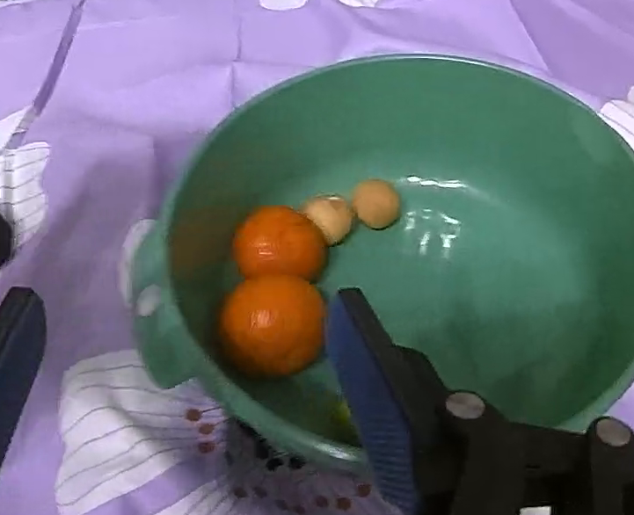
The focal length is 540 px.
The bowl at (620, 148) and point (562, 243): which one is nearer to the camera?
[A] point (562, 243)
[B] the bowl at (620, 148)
B
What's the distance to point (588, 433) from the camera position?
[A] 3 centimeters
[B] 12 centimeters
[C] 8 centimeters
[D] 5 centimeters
C
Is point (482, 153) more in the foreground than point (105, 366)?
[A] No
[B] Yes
A
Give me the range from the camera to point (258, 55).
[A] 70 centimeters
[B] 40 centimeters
B
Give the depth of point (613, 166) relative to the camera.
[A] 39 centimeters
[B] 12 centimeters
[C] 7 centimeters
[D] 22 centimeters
D
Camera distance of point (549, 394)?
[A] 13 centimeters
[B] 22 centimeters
B
